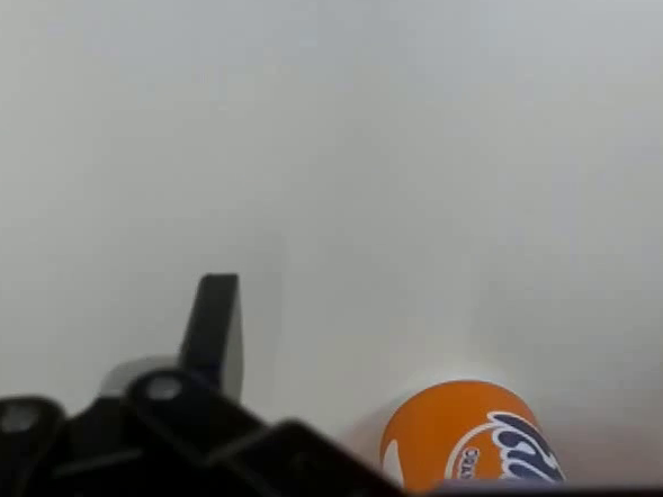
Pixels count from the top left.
- Tell me the distance from the viewpoint to the spot at pixel <286, 11>. (in inches)
- approx. 9.6 inches
- How far is the can at <464, 433> from me, looking through this camera in inches?
- approx. 10.3 inches
- Please tell me the depth of the spot at pixel <2, 331> as seen from the camera. (in inches)
- approx. 10.9 inches
- Let me know whether the spot at pixel <45, 47> is farther from the camera than 20 inches. True or false?
- false
- Tell me how far into the scene the spot at pixel <364, 88> sits, measured from the camera. (in inches)
- approx. 10.0 inches
- From the camera, how far is the spot at pixel <213, 96> in inches?
- approx. 9.9 inches
